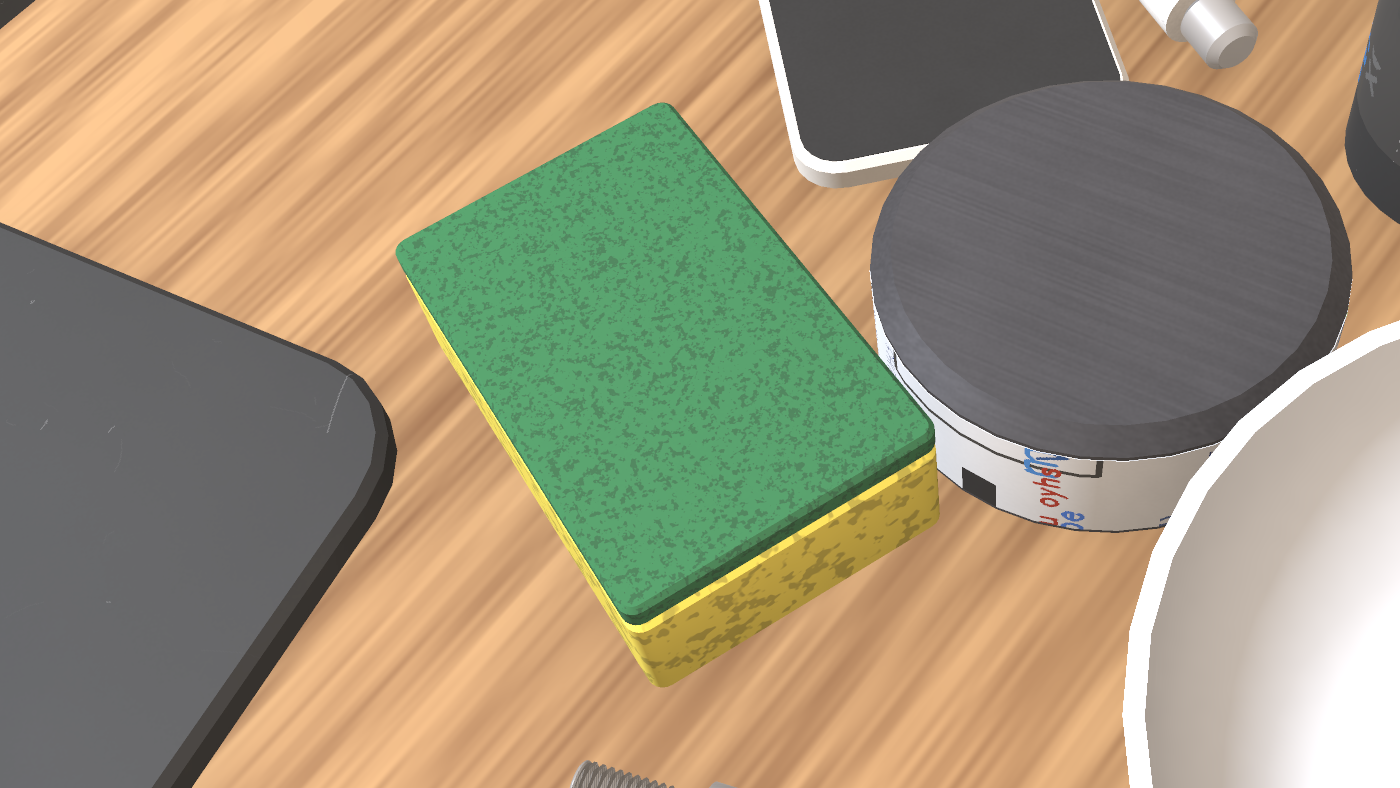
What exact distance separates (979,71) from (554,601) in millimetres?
147

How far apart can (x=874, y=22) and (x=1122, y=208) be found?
0.094m

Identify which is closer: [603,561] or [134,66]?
[603,561]

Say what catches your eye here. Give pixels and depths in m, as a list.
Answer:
- sponge [674, 389]: 0.302 m

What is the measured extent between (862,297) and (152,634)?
0.505 feet

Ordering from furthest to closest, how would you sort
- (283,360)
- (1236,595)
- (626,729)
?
1. (283,360)
2. (626,729)
3. (1236,595)

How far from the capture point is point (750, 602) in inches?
11.74

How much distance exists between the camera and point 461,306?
31.9cm

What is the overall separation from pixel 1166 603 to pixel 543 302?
128 millimetres

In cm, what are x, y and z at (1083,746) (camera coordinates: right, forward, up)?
(6.6, 29.1, -6.1)

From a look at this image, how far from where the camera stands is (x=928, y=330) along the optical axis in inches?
11.77

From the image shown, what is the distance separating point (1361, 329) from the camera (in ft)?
1.071

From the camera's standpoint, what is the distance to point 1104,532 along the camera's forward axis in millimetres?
311

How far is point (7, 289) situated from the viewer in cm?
37.0

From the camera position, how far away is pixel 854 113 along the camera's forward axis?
0.364m

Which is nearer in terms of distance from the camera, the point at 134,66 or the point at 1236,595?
the point at 1236,595

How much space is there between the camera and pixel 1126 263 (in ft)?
0.986

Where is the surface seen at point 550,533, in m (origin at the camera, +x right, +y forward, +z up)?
(-0.029, 0.329, -0.027)
